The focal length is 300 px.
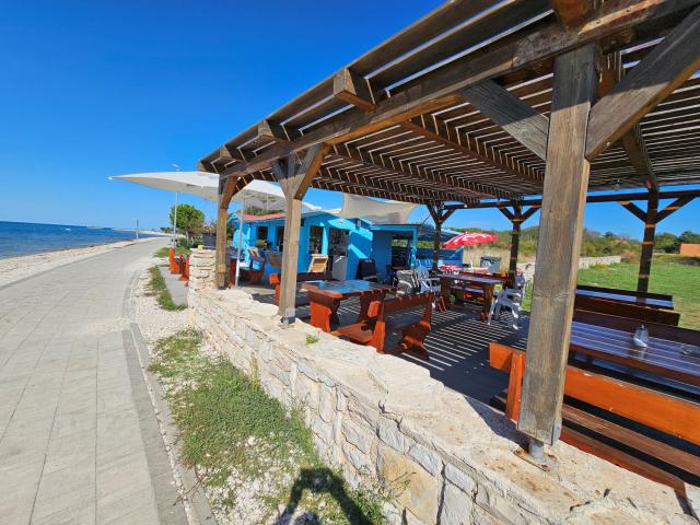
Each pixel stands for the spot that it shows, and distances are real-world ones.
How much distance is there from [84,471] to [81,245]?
1911 inches

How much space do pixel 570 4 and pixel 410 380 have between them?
226cm

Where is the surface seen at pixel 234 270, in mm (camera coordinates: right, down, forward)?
(-3726, 265, 9812)

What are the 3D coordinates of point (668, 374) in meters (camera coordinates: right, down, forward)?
(2.26, 0.80, 2.16)

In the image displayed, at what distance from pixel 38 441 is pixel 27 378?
1444 mm

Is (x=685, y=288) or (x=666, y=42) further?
(x=685, y=288)

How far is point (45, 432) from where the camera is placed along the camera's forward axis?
2678 millimetres

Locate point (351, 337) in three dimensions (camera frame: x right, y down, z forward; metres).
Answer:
(0.02, 0.96, 3.90)

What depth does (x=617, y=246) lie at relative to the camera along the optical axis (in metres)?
32.4

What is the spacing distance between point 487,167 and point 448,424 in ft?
12.7

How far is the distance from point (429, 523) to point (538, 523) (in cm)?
69

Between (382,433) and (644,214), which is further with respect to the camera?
(644,214)

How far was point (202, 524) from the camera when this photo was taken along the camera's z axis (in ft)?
6.50

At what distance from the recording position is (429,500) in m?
1.72

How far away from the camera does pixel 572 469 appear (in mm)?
1475

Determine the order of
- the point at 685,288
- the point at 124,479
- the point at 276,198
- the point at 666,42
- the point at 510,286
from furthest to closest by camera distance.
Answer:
the point at 685,288 → the point at 276,198 → the point at 510,286 → the point at 124,479 → the point at 666,42

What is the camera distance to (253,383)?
3574 mm

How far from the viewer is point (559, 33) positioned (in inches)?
60.2

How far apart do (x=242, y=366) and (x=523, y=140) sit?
3.84m

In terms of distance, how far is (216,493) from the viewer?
220 cm

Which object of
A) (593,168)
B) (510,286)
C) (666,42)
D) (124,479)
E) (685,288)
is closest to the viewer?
(666,42)

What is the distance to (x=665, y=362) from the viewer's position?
2289 millimetres

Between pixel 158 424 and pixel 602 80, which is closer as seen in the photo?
pixel 602 80
